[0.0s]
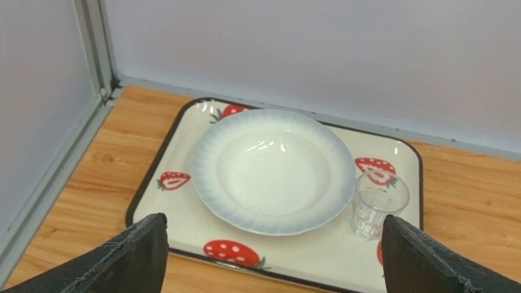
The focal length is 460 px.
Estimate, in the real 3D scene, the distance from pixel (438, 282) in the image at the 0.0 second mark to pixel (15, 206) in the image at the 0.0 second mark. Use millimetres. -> ~602 mm
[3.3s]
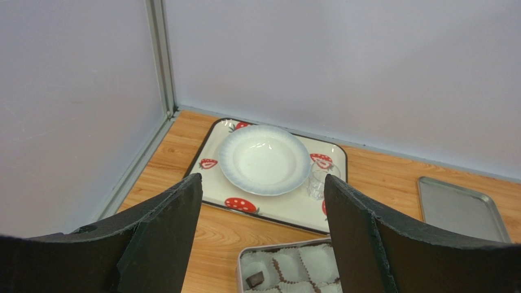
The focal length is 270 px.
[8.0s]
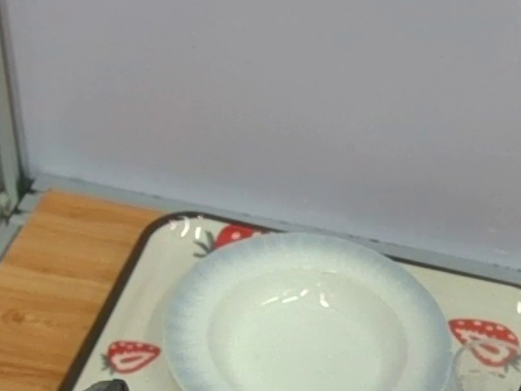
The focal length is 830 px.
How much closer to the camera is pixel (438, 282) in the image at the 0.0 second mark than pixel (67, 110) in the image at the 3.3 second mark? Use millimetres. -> 318 mm
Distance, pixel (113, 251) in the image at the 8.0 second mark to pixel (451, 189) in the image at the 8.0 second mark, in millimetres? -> ~290 mm
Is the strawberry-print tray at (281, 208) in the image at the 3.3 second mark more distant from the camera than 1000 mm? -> nope
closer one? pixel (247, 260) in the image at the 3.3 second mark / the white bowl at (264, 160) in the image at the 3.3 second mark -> pixel (247, 260) in the image at the 3.3 second mark
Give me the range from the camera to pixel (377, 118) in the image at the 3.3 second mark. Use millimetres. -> ~681 mm
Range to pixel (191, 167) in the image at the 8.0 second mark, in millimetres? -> ~752 mm
